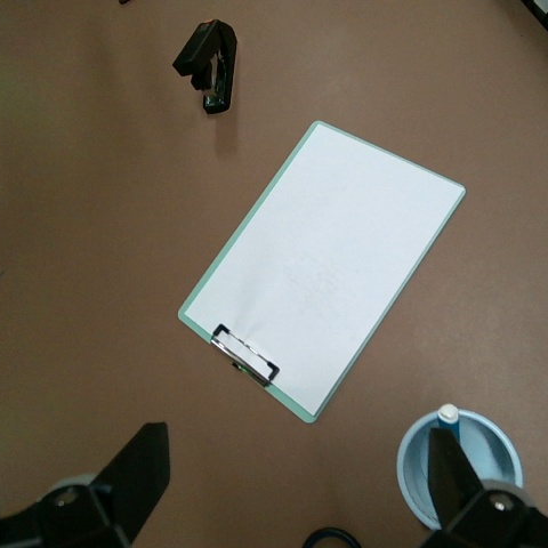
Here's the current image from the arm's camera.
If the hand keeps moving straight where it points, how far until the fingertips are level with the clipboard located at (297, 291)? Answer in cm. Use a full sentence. Measured along the approach axis, the fingertips are short of the clipboard located at (297, 291) by 34.8 centimetres.
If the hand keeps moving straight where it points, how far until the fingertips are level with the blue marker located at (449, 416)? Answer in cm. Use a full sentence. Measured along the approach axis, the fingertips are short of the blue marker located at (449, 416) by 15.9 centimetres.
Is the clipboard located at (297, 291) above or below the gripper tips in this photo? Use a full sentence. The clipboard located at (297, 291) appears above the gripper tips in the photo.
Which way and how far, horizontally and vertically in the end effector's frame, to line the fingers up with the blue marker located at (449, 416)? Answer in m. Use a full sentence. It's 0.101 metres right and 0.064 metres down in the gripper's frame.
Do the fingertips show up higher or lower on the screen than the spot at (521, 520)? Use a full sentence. In the picture, the fingertips appear higher than the spot at (521, 520).
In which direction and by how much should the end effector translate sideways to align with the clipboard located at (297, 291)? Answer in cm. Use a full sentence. Measured sideways from the fingers, the position of the clipboard located at (297, 291) is 2.5 centimetres left.
